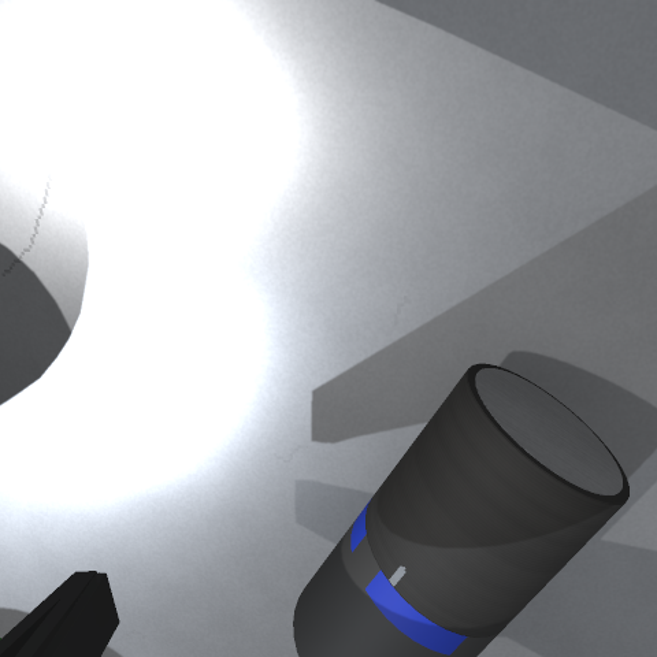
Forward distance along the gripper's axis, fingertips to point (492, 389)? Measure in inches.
about 0.5 inches

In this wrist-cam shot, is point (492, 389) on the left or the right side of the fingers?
right

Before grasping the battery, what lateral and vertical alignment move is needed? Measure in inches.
right: 0.3 inches, then up: 0.6 inches

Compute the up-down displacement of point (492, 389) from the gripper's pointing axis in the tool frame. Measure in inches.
up: 1.2 inches

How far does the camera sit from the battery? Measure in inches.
about 3.4 inches

